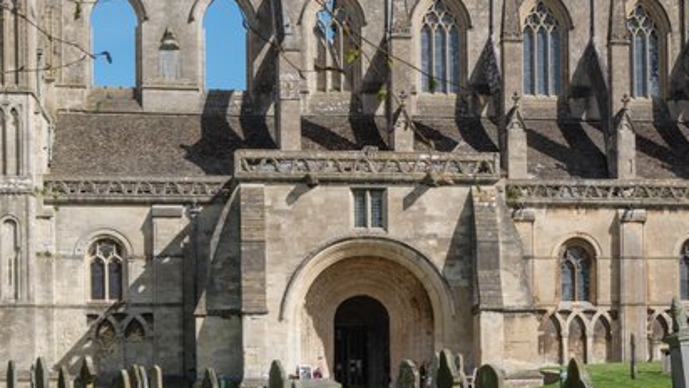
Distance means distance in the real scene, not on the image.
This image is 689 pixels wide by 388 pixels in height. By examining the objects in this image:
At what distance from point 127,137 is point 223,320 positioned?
30.6 ft

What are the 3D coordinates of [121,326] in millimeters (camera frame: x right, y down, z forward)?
(-6123, 3692, 41381)

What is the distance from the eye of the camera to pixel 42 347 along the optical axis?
134 feet

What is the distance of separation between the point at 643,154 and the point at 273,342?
49.2 ft

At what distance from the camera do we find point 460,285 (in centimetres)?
3788

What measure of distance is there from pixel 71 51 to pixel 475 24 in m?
12.8

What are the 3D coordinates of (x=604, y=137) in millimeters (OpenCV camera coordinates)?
(8266, -1803, 46173)

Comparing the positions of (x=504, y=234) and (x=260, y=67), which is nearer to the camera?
(x=504, y=234)

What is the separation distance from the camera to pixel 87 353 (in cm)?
4127

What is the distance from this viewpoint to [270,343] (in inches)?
1455

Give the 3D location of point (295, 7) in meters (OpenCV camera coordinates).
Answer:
(-1.51, -5.86, 46.88)

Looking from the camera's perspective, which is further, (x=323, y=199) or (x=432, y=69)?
(x=432, y=69)

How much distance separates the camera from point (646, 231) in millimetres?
43498

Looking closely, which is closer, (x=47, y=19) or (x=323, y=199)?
(x=323, y=199)

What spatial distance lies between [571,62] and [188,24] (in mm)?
12451

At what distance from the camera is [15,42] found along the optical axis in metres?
41.6

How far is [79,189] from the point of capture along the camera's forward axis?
4174 cm

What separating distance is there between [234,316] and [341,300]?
3690 millimetres

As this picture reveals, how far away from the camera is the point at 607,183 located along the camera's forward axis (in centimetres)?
4308

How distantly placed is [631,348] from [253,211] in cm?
1055

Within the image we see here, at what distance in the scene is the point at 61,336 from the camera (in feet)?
136
